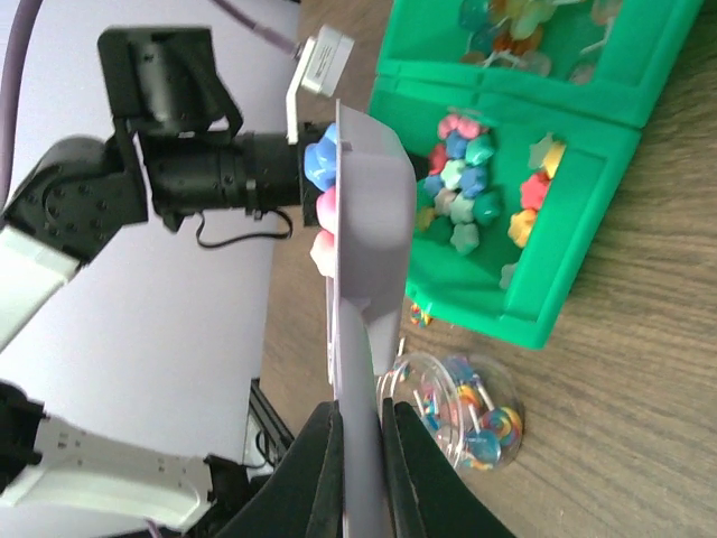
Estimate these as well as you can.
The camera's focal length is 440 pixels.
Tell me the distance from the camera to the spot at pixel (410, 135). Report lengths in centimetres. 33.9
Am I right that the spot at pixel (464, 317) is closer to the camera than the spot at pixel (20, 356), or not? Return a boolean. True
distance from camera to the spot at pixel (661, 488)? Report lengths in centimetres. 20.8
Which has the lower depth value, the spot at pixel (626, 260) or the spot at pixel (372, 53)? spot at pixel (626, 260)
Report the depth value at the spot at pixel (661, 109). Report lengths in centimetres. 21.8
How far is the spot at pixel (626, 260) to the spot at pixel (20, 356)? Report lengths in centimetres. 82.4
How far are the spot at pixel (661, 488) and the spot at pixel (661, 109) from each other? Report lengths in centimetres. 18.6
